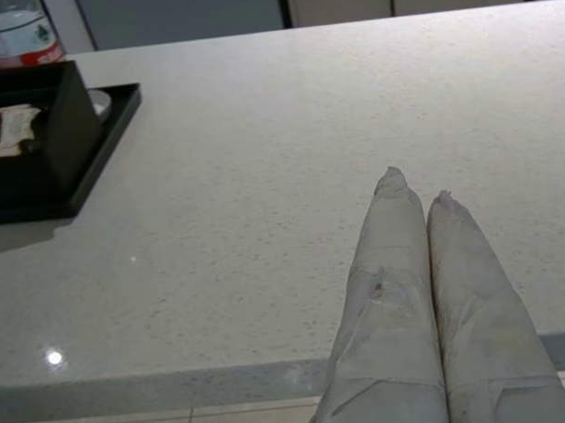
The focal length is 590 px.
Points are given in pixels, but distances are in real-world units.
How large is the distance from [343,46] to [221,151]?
262 millimetres

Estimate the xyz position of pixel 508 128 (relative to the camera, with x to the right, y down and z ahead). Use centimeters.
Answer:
(21.2, -7.8, 54.2)

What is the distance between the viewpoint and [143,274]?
0.47 meters

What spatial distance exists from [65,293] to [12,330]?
4.3cm

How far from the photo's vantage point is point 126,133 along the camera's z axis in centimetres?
66.5

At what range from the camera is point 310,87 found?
0.68m

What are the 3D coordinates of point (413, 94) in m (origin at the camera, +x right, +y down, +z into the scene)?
(0.140, -0.124, 0.629)

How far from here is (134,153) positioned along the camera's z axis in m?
0.63

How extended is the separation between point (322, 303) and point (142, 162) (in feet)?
0.92

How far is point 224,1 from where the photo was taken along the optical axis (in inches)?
77.93

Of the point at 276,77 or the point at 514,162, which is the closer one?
the point at 514,162

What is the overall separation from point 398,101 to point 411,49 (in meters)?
0.14

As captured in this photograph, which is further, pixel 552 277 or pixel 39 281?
pixel 39 281

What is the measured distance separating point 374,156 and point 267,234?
0.13m

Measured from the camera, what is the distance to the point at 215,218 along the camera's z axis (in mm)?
510

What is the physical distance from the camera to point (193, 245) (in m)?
0.49

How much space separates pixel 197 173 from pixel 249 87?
0.593 ft

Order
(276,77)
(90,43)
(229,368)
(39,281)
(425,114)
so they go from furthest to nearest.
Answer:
(90,43) > (276,77) > (425,114) > (39,281) > (229,368)

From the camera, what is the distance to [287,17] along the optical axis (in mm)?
2024

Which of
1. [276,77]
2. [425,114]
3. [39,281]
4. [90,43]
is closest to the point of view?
[39,281]

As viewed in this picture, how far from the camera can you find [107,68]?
830 mm

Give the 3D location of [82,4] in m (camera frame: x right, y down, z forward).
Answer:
(-0.606, -0.639, 2.018)
